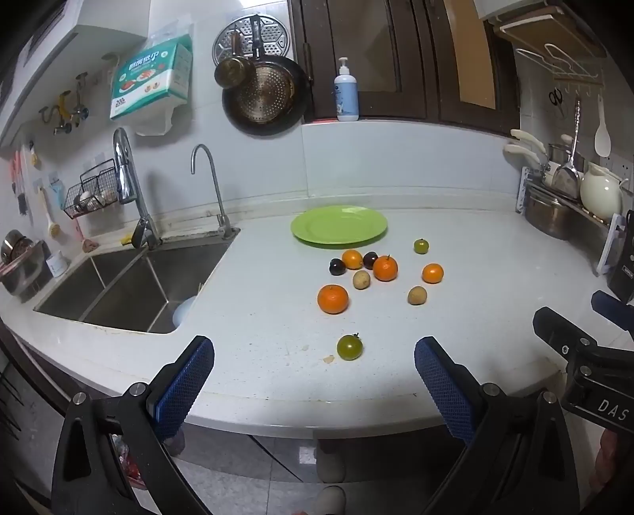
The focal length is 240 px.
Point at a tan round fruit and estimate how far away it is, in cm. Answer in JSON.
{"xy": [361, 277], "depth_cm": 35.9}
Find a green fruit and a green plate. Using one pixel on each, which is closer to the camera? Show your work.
Green fruit: pixel (348, 347), depth ~ 25.5 cm
Green plate: pixel (331, 224), depth ~ 57.4 cm
Depths: 25.5 < 57.4
Closer: green fruit
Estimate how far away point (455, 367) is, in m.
0.076
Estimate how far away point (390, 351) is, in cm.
26.6
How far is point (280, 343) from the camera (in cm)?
29.3
